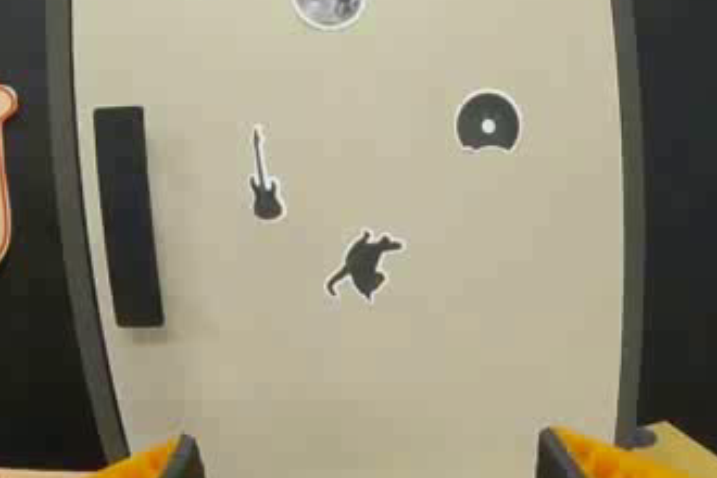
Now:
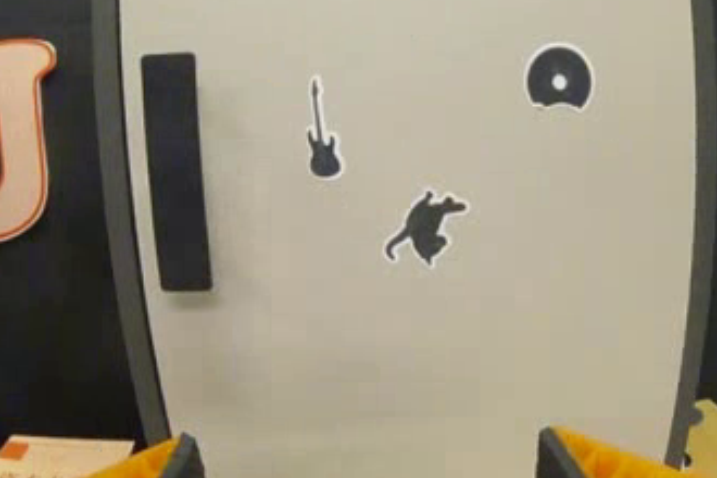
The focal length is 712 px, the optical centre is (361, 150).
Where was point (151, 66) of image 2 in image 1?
[102, 118]
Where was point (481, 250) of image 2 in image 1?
[417, 286]
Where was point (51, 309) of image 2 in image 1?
[13, 345]
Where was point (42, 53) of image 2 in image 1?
[2, 97]
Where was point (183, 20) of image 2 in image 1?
[131, 73]
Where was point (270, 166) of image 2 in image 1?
[215, 210]
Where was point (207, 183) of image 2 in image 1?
[158, 226]
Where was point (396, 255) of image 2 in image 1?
[337, 291]
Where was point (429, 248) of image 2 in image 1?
[368, 285]
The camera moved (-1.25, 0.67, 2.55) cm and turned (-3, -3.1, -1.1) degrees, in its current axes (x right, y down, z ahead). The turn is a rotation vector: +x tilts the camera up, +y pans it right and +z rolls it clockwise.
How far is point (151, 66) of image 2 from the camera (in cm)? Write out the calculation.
Same point in image 1: (102, 118)
Lens distortion: too large to triangulate
Estimated depth ≈ 36.0 cm
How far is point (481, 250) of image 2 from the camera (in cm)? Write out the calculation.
Same point in image 1: (417, 286)
Lens distortion: too large to triangulate
Estimated depth ≈ 39.6 cm
